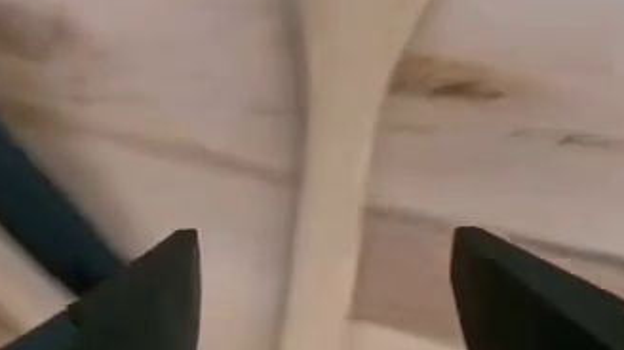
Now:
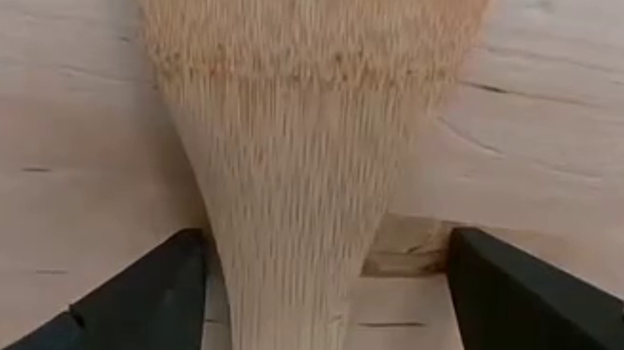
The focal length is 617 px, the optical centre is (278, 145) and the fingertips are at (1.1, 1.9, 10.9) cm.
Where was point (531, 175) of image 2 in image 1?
[509, 32]
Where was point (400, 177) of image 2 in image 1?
[417, 22]
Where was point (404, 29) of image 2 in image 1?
out of view
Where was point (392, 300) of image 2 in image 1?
[412, 111]
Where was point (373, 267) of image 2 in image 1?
[401, 87]
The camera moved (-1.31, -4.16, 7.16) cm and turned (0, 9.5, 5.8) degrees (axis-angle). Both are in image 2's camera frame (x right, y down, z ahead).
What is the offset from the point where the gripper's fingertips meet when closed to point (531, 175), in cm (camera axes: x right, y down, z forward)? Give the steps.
In image 1: (509, 32)
Lens distortion: small
With the camera's turn undone = (509, 32) rotated by (0, -9.5, -5.8) degrees = (387, 20)
Shift in y = 20 - 175 = -155 px
Pixels from centre = 20 - 145 = -125 px
Depth = (focal length × move down - pixels from centre × move ahead) / shift = (617 × (-4.16) - (-125) × 7.16) / (-155) = (-2566.72 - (-895)) / (-155) = -1671.72 / (-155) = 10.8 cm
Right of the camera = (x - centre x) × depth / focal length = (531 - 278) × 10.8 / 617 = 4.4 cm
Down from the camera = (y - centre y) × depth / focal length = (175 - 145) × 10.8 / 617 = 0.5 cm
From the fingertips = (right, down, depth) - fingertips = (4.4, 0.5, 10.8) - (1.1, 1.9, 10.9) = (3.3, -1.4, -0.1) cm
Between the fingers? maybe
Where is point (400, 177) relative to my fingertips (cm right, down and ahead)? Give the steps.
In image 1: (417, 22)
Lens distortion: small
With the camera's turn undone = (417, 22) rotated by (0, -9.5, -5.8) degrees = (300, 17)
Shift in y = 17 - 177 = -160 px
Pixels from centre = 17 - 145 = -128 px
Depth = (focal length × move down - pixels from centre × move ahead) / shift = (617 × (-4.16) - (-128) × 7.16) / (-160) = (-2566.72 - (-916.48)) / (-160) = -1650.24 / (-160) = 10.3 cm
Right of the camera = (x - centre x) × depth / focal length = (400 - 278) × 10.3 / 617 = 2.0 cm
Down from the camera = (y - centre y) × depth / focal length = (177 - 145) × 10.3 / 617 = 0.5 cm
From the fingertips = (right, down, depth) - fingertips = (2.0, 0.5, 10.3) - (1.1, 1.9, 10.9) = (0.9, -1.4, -0.6) cm
Between the fingers? maybe
